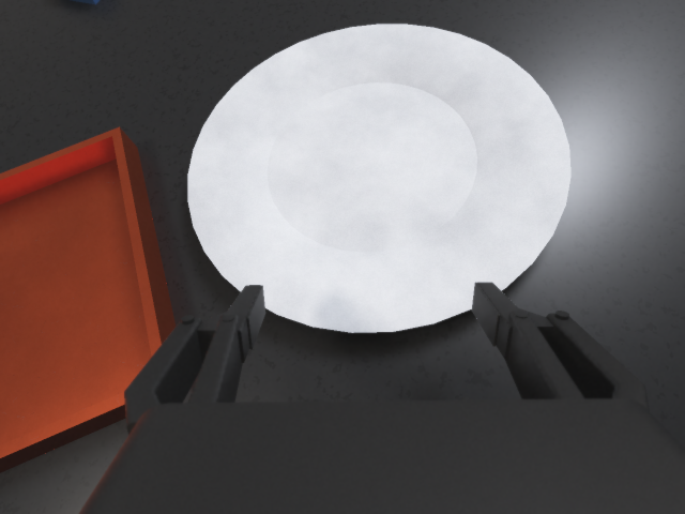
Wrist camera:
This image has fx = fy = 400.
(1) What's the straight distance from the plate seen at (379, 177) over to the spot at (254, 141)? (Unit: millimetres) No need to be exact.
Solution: 97 millimeters.
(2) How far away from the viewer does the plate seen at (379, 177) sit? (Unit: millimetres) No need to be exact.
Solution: 268 millimeters.
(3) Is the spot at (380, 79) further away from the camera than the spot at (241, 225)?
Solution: Yes.
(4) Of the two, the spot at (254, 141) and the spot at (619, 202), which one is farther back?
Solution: The spot at (254, 141).
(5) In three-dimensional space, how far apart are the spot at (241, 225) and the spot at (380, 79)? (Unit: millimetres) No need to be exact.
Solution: 157 millimeters.
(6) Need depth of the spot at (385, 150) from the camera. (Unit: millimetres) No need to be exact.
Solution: 277 millimeters.
